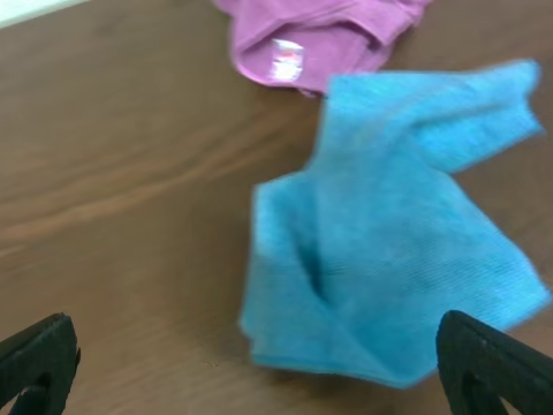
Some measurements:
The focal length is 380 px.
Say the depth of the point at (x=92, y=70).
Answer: 14.4 in.
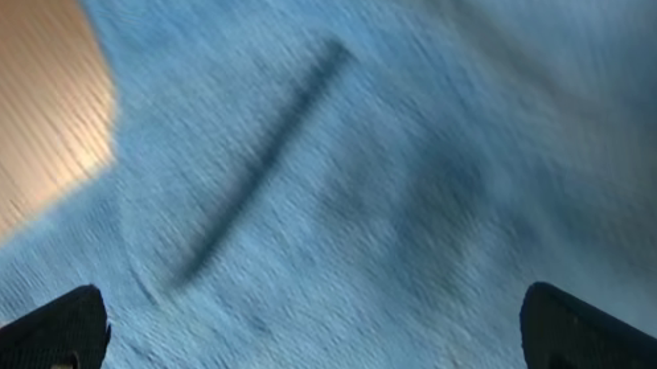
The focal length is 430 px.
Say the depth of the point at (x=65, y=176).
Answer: 6.8 in.
